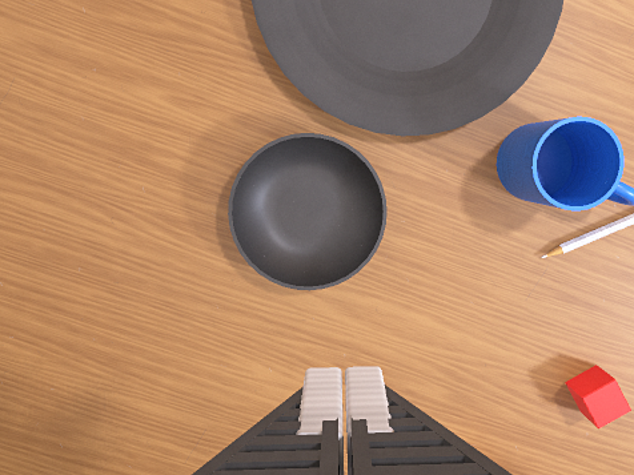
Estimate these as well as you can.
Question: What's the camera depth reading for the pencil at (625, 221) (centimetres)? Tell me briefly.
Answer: Approximately 44.4 centimetres.

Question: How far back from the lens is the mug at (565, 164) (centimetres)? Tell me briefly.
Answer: It's about 44.0 centimetres away.

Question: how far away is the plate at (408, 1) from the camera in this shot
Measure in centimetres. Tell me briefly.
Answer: Looks like 42.0 centimetres.

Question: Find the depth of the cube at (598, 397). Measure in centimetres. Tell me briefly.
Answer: I'd say 44.2 centimetres.

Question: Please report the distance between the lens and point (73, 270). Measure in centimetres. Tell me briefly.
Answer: 45.8 centimetres from the camera.

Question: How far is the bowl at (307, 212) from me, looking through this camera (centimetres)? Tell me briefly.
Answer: Depth: 44.6 centimetres.

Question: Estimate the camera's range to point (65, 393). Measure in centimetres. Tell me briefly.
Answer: 47.4 centimetres or so.

